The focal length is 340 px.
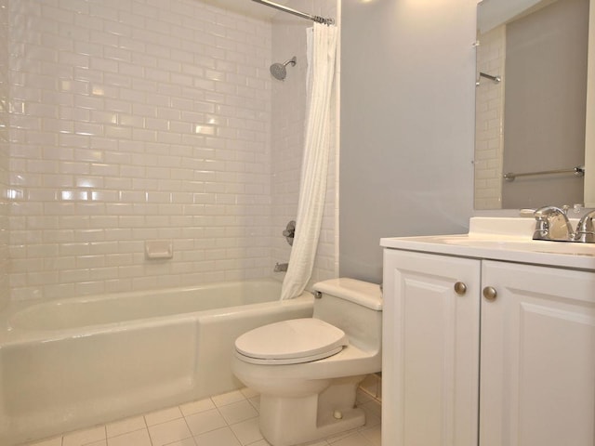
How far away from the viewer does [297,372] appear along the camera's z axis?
132 centimetres

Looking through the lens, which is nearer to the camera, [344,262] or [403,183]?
[403,183]

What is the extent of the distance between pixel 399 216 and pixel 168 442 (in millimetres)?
1460

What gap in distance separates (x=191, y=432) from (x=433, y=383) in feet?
3.78

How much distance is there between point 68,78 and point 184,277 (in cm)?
145

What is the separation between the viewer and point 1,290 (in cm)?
181

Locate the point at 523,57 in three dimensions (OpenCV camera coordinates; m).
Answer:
(0.83, -0.61, 1.25)

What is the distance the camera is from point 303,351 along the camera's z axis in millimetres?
1326

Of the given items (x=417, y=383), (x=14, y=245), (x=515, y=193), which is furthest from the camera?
(x=14, y=245)

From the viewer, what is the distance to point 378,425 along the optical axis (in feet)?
5.39

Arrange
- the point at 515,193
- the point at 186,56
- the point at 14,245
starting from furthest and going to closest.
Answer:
1. the point at 186,56
2. the point at 14,245
3. the point at 515,193

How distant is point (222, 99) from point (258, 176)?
2.07 ft

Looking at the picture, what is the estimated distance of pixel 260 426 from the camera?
156cm

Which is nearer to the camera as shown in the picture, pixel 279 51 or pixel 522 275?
pixel 522 275

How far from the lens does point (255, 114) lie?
2721mm

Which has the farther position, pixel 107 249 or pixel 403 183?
pixel 107 249

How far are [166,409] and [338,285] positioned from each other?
107cm

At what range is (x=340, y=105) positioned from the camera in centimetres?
205

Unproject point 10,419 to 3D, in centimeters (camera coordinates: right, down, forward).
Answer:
(-120, 82, 144)

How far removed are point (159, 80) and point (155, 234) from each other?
1.06 meters

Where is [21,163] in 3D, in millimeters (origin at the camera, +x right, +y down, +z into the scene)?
(-1604, -349, 1995)

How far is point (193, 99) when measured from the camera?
2469mm

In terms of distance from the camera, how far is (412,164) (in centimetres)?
162
